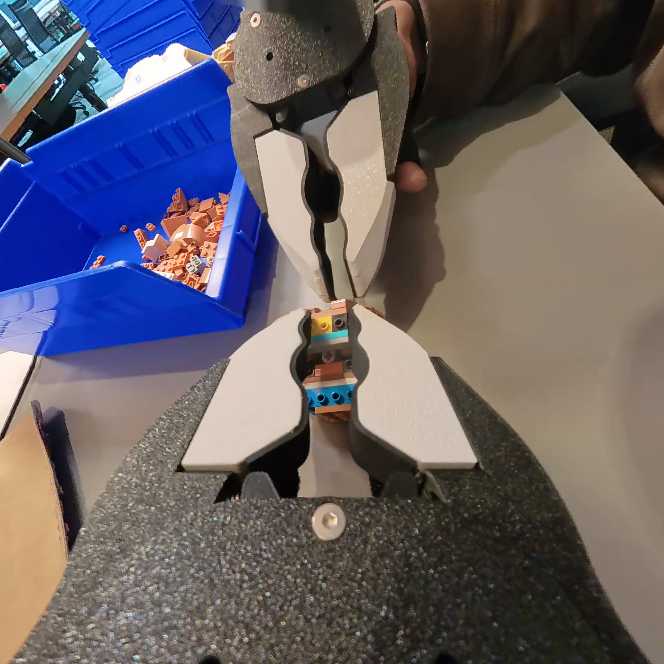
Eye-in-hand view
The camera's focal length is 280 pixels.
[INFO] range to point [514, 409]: 147 millimeters
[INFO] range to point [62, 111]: 1816 millimeters
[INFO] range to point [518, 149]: 216 millimeters
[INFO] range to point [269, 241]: 268 millimeters
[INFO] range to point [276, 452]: 68 millimeters
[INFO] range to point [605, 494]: 123 millimeters
